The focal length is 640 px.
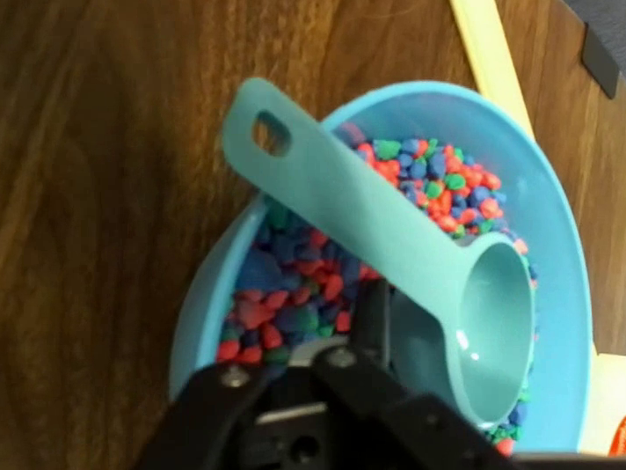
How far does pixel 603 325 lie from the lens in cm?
39.7

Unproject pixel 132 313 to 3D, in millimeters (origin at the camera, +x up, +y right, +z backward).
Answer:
(-22, -50, -193)

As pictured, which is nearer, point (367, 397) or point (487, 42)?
point (367, 397)

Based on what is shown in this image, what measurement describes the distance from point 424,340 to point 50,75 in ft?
0.40

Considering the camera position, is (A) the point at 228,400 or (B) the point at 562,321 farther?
(B) the point at 562,321

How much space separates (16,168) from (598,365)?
34.3 centimetres

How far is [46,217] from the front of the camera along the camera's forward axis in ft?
0.58

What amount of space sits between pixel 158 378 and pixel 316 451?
0.09 m

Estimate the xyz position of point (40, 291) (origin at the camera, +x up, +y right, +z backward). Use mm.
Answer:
(-15, -69, -177)

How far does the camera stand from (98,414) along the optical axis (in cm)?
18.6

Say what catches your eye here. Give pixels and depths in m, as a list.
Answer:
- teal scoop (391,213): 0.167 m

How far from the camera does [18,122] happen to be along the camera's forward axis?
0.572 feet

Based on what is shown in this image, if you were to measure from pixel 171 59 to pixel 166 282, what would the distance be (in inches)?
2.63

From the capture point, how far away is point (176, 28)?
203 mm

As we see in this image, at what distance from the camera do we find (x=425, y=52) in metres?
0.28

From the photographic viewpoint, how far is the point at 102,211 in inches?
7.38

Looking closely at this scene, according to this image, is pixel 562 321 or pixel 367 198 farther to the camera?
pixel 562 321

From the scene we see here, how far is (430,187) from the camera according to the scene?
21.9 cm
